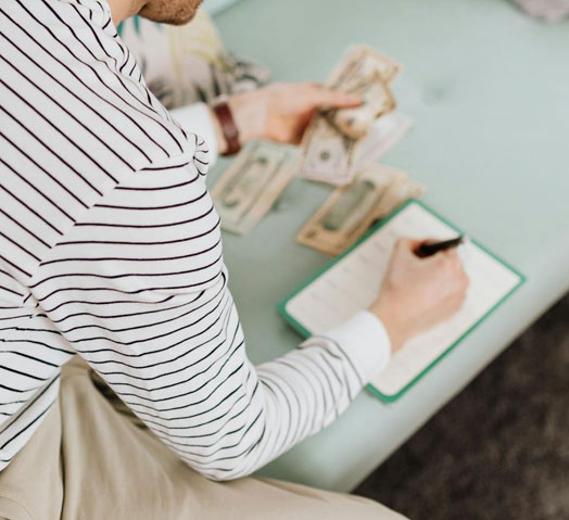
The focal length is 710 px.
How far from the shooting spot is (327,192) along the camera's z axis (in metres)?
1.30

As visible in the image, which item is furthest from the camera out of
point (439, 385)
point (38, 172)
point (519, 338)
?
point (519, 338)

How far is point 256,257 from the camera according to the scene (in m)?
1.22

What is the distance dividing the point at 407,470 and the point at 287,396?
0.68 m

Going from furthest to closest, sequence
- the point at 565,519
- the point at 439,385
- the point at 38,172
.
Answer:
1. the point at 565,519
2. the point at 439,385
3. the point at 38,172

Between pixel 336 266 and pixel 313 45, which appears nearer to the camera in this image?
pixel 336 266

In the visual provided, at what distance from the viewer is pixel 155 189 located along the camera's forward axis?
0.61m

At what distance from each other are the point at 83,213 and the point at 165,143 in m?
0.09

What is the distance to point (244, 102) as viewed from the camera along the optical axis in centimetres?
132

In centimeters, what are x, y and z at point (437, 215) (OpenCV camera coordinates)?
(26, -8, 121)

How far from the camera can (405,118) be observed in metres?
1.38

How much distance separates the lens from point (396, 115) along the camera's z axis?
138cm

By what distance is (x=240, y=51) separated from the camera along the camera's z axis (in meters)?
1.54

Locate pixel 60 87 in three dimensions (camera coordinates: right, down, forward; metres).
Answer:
(-0.19, -0.15, 0.60)

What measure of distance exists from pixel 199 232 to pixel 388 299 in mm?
474

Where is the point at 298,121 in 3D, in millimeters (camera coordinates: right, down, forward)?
(26, -264, 1353)

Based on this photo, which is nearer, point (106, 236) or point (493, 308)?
point (106, 236)

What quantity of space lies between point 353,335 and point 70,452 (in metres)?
0.40

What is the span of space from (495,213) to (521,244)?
0.08 metres

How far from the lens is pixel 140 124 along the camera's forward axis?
61cm

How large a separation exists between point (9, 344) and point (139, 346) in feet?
0.44

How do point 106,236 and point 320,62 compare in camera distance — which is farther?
point 320,62

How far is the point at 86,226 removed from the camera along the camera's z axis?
23.7 inches
